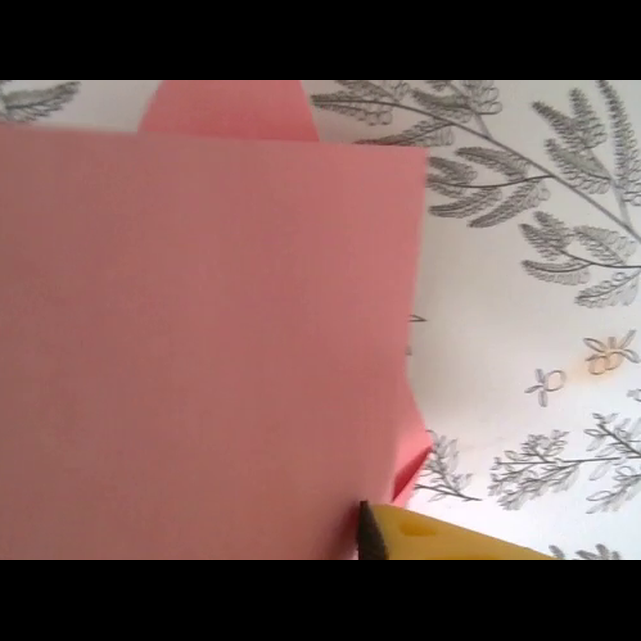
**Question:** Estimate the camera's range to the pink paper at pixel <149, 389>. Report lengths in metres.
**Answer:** 0.074 m

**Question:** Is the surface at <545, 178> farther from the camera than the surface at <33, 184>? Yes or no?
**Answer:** yes

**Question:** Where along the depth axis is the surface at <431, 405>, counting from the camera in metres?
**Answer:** 0.112 m

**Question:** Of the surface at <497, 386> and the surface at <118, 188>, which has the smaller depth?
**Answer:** the surface at <118, 188>

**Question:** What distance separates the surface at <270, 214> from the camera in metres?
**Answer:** 0.079 m

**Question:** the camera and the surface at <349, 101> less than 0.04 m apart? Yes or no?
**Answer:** no

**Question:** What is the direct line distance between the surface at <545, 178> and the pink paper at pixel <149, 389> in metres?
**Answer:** 0.083 m

